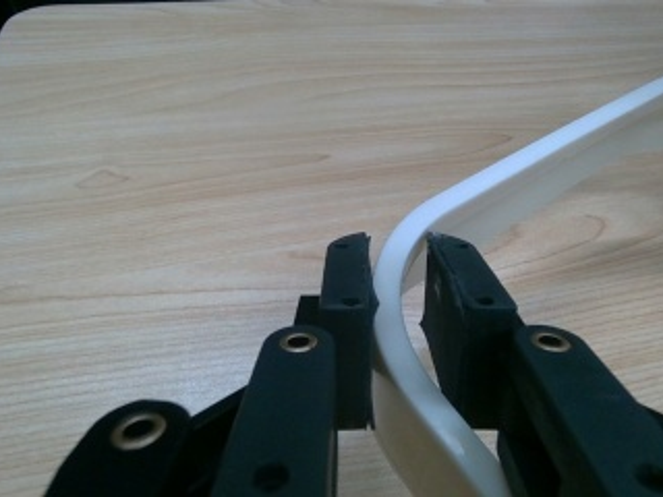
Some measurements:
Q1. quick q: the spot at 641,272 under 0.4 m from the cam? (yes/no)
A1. Yes.

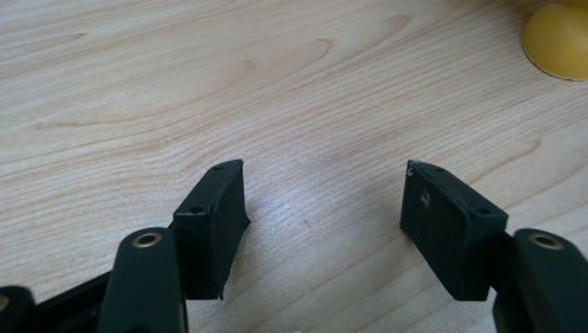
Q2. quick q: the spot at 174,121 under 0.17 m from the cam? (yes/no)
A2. Yes.

